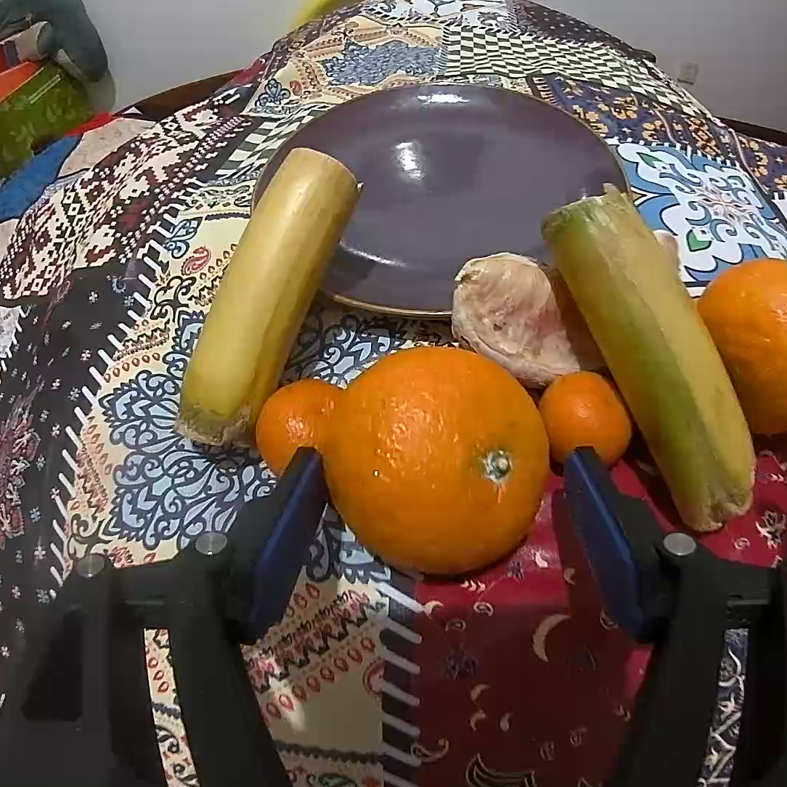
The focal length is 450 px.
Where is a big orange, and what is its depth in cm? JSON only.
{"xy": [438, 444], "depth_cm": 9.8}
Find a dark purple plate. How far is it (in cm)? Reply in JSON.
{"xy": [462, 173], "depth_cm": 23.2}
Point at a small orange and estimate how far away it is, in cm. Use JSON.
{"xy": [772, 323], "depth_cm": 11.8}
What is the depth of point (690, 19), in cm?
112.3
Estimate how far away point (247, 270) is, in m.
0.136
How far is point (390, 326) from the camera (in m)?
0.175
